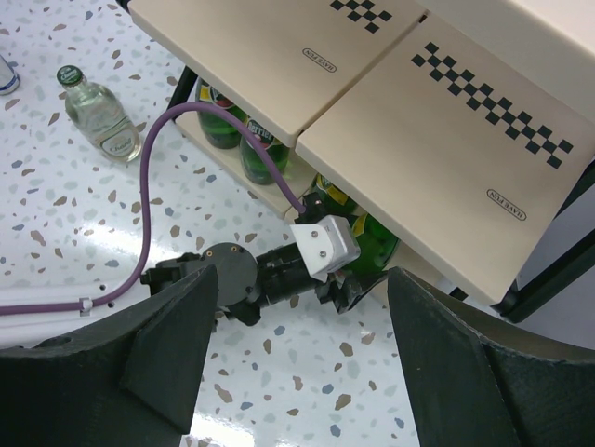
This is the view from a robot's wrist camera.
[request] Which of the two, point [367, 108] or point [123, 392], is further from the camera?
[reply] point [367, 108]
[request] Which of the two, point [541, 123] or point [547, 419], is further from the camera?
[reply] point [541, 123]
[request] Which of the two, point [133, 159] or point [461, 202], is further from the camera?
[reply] point [133, 159]
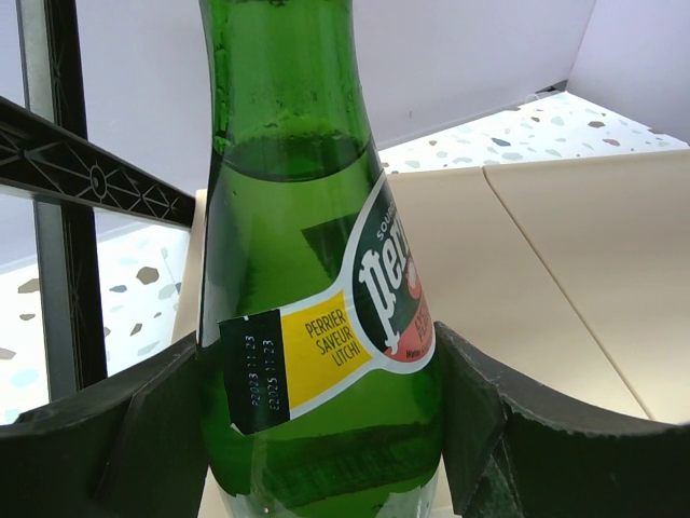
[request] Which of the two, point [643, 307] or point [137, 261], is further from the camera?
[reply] point [137, 261]
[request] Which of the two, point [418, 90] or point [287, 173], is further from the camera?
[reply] point [418, 90]
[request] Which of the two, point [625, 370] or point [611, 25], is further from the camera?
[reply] point [611, 25]
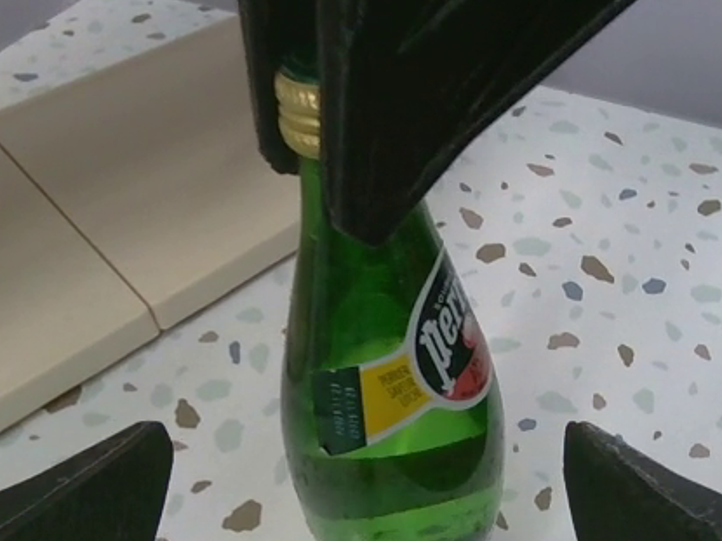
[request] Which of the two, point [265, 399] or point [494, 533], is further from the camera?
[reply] point [265, 399]
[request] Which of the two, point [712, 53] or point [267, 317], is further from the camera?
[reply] point [712, 53]
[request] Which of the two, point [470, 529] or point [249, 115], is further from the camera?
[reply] point [249, 115]
